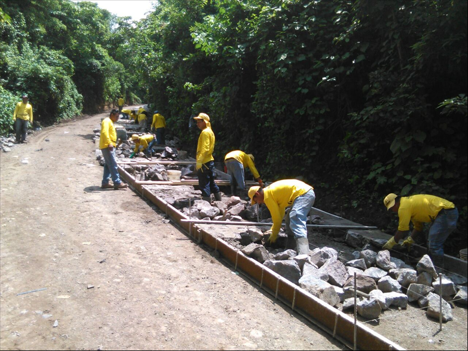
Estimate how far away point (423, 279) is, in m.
4.359
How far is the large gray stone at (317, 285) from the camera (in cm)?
408.6
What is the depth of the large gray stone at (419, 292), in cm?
415.6
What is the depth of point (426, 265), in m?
4.465
